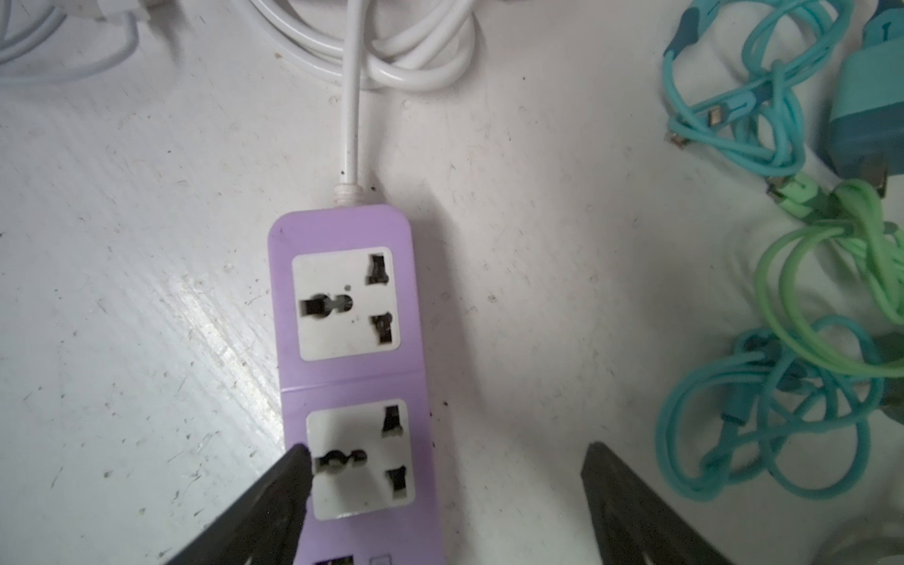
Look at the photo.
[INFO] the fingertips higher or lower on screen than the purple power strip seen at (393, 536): Higher.
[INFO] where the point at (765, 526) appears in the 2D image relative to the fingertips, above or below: Below.
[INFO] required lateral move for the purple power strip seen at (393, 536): Left.
